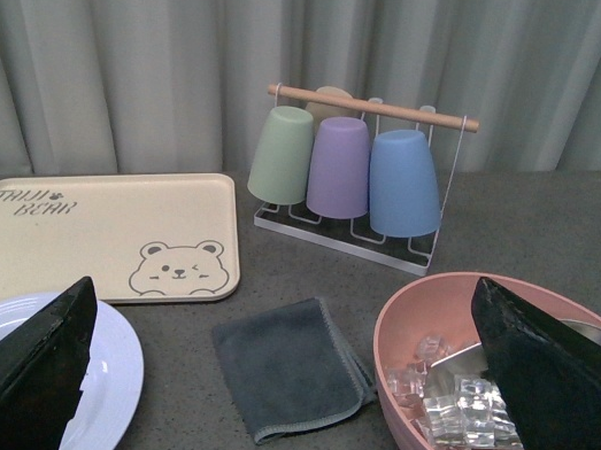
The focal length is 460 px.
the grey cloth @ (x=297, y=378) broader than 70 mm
yes
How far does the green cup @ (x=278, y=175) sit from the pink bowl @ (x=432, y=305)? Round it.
about 24 cm
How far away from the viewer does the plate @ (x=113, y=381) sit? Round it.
about 39 cm
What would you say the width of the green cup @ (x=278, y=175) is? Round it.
about 7 cm
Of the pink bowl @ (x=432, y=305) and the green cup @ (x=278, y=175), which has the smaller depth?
the pink bowl
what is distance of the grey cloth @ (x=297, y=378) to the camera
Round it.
about 41 cm
